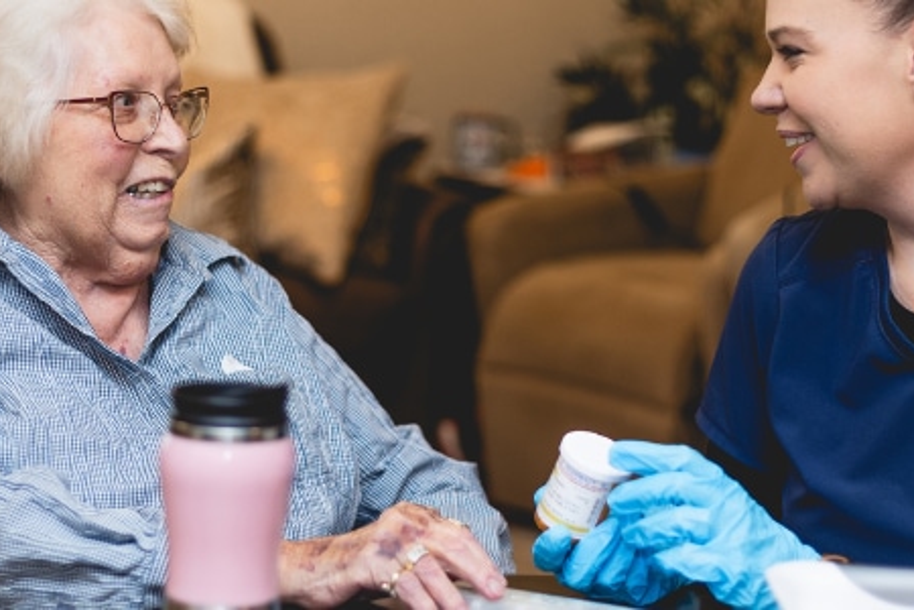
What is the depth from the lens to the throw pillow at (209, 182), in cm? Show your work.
Opposite edges: (249, 125), (251, 255)
Real size across the line of sight ≈ 25.0 cm
Size in pixels = √((251 - 249)² + (255 - 125)²) = 130 px
Focal length ≈ 1920 px
Depth = focal length · real size / size in pixels = 1920 · 25.0 / 130 = 369.2 cm
